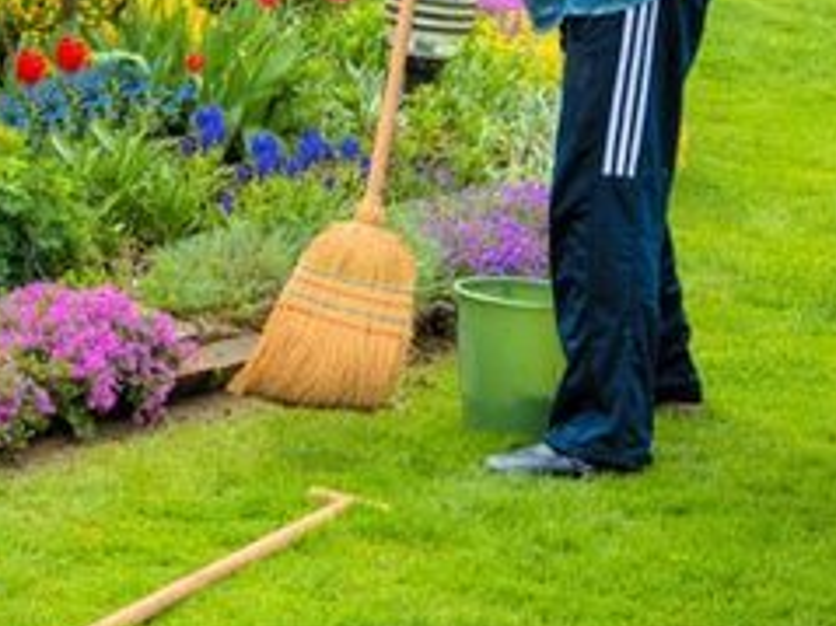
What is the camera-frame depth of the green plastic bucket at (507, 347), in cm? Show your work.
Opposite edges: (505, 275), (513, 436)
Physical size across the line of sight ≈ 34.6 cm
Apparent size = √((513 - 505)² + (436 - 275)²) = 161 px
Focal length ≈ 2690 px
Depth = focal length · physical size / apparent size = 2690 · 34.6 / 161 = 578.1 cm
